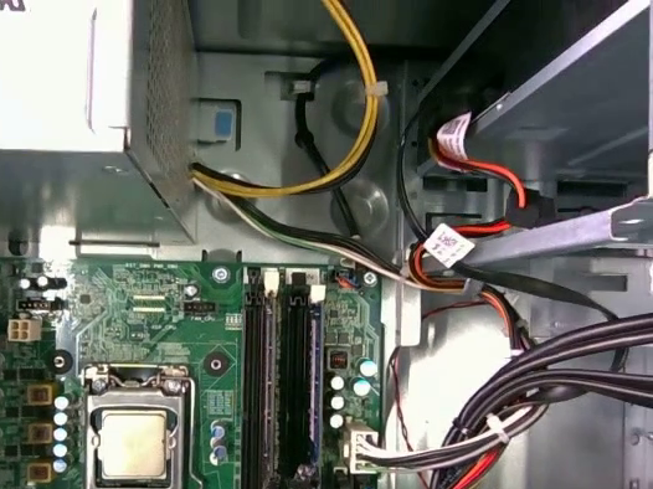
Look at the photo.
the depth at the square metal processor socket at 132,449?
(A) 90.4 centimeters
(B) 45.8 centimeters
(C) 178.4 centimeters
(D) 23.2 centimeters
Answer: D
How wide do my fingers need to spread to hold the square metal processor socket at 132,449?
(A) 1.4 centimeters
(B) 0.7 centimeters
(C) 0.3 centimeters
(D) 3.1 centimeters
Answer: D
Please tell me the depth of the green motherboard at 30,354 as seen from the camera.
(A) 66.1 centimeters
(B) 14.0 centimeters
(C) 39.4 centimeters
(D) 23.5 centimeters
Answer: D
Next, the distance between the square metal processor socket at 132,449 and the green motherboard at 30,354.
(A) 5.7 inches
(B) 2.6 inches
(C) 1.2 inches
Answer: B
